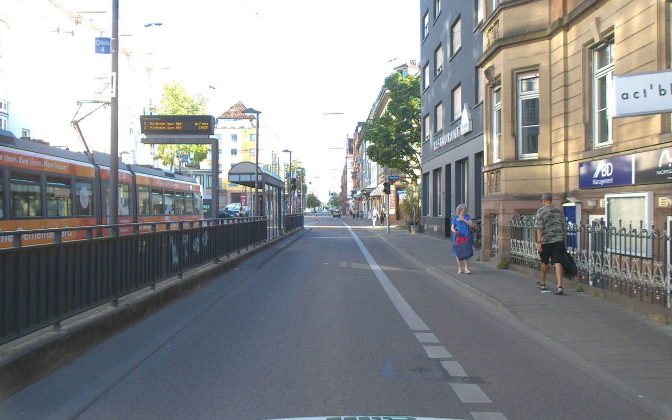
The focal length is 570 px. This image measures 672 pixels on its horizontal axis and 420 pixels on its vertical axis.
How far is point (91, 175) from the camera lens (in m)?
18.6

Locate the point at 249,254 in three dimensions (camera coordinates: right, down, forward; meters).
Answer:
(-2.54, 1.28, 15.63)

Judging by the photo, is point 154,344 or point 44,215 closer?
point 154,344

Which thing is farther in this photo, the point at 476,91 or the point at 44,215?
the point at 476,91

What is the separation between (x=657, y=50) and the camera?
966 centimetres

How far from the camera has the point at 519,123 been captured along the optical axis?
16846 mm

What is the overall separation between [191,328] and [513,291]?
584 centimetres

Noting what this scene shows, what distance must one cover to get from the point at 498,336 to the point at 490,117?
10.1 meters

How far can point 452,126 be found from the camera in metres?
25.1

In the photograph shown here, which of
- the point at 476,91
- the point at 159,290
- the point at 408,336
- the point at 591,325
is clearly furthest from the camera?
the point at 476,91

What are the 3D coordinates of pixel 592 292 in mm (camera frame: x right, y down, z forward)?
(4324, 1404, 9749)

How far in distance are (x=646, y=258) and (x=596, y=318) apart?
278 cm

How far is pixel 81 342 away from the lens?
17.6 ft

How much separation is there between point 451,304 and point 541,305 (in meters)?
1.45

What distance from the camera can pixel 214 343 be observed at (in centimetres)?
671

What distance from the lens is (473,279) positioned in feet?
39.4

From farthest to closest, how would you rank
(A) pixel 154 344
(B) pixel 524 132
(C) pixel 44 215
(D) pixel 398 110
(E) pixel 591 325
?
1. (D) pixel 398 110
2. (B) pixel 524 132
3. (C) pixel 44 215
4. (E) pixel 591 325
5. (A) pixel 154 344

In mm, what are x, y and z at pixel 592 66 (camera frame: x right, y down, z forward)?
(5433, -2886, 12234)

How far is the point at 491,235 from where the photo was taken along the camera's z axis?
52.6 ft

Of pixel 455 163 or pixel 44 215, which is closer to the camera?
pixel 44 215

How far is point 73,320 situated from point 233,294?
4.95 metres

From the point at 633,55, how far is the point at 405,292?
19.4 feet

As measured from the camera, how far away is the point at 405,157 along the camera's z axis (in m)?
47.1
